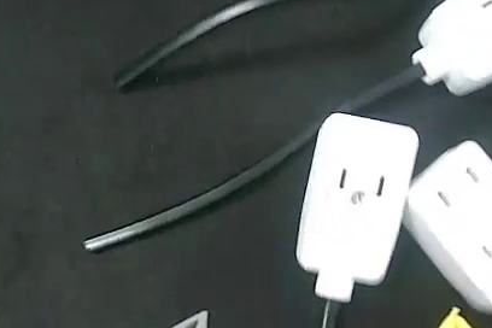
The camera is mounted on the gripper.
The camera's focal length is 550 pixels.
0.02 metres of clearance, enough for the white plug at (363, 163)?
no

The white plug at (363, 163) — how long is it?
0.058 metres

